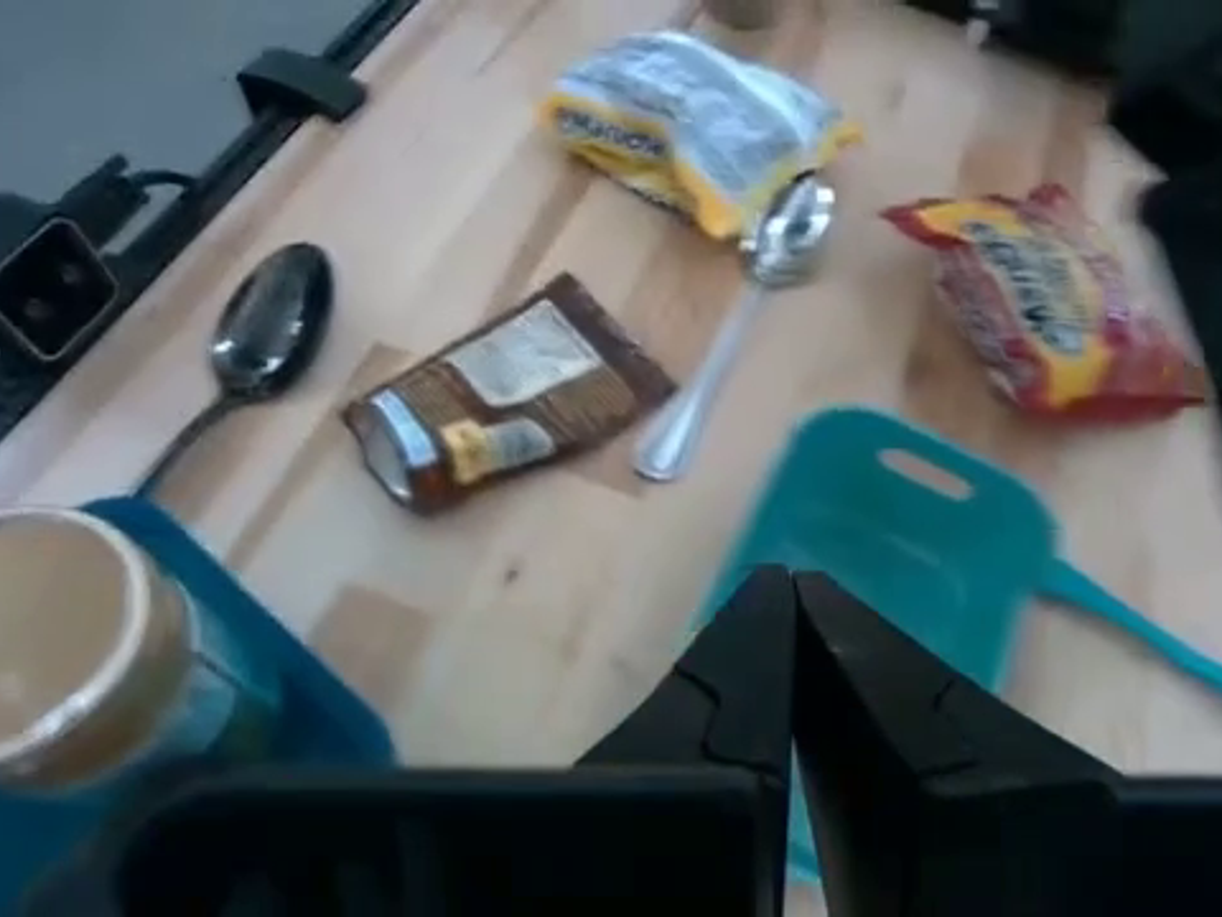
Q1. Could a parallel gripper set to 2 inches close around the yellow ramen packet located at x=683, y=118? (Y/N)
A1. N

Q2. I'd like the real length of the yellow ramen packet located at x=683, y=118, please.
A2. It's 4.5 inches long.

